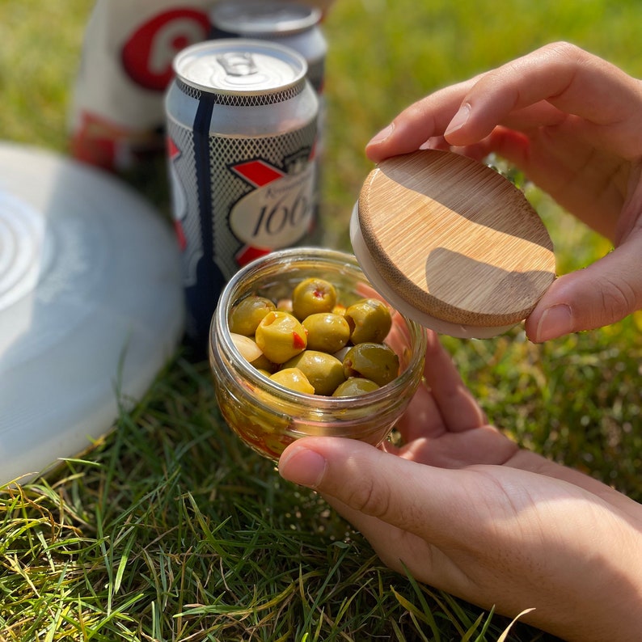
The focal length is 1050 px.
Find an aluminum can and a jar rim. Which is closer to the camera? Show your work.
Aluminum can: at (238, 162), depth ≈ 41.2 cm
Jar rim: at (277, 388), depth ≈ 36.0 cm
Compare the depths: 36.0 < 41.2
Closer: jar rim
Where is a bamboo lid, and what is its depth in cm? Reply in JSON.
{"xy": [452, 243], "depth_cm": 36.9}
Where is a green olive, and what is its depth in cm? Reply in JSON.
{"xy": [319, 370], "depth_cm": 37.9}
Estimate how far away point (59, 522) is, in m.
0.41
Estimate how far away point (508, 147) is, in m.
0.47
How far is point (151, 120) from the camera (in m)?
0.56
